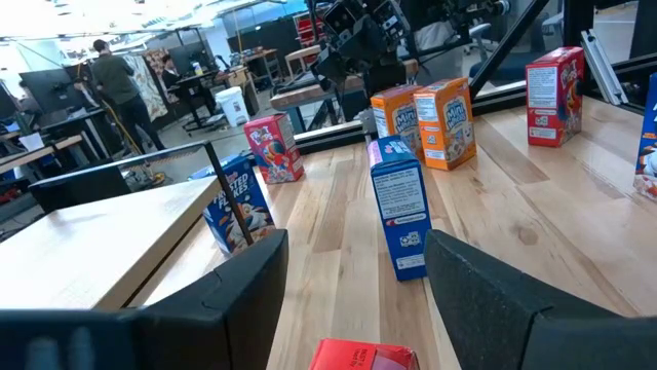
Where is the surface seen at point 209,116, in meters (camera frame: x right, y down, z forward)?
(-1.703, -1.004, 4.684)

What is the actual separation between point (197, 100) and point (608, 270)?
197.63 inches

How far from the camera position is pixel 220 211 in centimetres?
36.7

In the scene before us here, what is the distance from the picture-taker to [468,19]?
1690 millimetres

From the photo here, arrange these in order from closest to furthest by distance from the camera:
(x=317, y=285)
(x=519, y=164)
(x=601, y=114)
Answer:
(x=317, y=285) < (x=519, y=164) < (x=601, y=114)

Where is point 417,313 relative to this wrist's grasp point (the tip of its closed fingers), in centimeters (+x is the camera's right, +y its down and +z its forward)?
(6.5, 9.1, 18.0)

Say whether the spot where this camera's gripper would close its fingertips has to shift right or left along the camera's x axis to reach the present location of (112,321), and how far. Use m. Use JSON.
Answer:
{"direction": "left", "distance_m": 0.033}

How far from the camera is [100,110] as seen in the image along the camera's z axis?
11.293 feet

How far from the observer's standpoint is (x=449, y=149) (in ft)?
1.62

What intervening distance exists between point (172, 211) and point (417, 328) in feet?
0.71

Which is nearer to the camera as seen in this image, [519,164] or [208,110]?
[519,164]

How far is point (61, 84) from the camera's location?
3.43 metres

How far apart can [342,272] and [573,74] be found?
1.377 ft

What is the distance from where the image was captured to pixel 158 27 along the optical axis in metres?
3.99

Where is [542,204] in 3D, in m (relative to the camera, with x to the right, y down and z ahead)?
(0.241, 0.018, 0.375)

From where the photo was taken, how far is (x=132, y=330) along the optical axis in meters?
0.04

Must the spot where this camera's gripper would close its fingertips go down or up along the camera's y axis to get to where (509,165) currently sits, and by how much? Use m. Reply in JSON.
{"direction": "up", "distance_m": 0.050}

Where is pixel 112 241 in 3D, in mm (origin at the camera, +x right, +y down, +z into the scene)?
(-154, 37, 232)

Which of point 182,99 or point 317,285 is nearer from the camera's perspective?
point 317,285

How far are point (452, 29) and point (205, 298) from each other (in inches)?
78.84

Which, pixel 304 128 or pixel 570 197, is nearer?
pixel 570 197

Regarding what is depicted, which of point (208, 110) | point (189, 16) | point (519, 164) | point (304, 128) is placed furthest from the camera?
point (208, 110)

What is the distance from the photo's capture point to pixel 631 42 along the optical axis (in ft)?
9.67

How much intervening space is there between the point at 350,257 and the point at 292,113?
1610mm

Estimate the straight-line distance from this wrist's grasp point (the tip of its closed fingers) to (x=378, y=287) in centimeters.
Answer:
23.7

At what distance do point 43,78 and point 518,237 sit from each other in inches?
174.82

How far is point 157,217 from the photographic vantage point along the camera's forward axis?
24.9 cm
